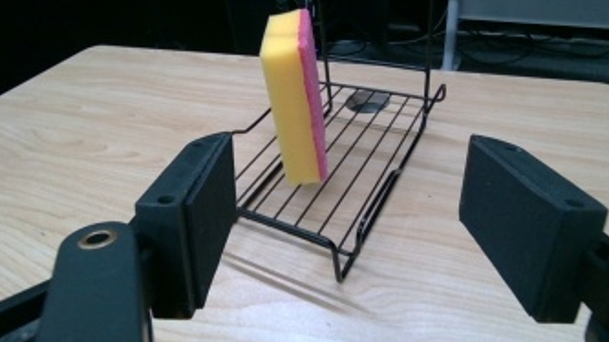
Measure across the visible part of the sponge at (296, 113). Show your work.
Actual size ~ 12.1 cm
Edges: (282, 13), (306, 182)
Size in pixels = sqrt((306 - 282)**2 + (182 - 13)**2) = 171 px
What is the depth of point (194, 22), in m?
1.522
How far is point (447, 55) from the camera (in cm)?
157.5
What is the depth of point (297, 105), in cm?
25.6
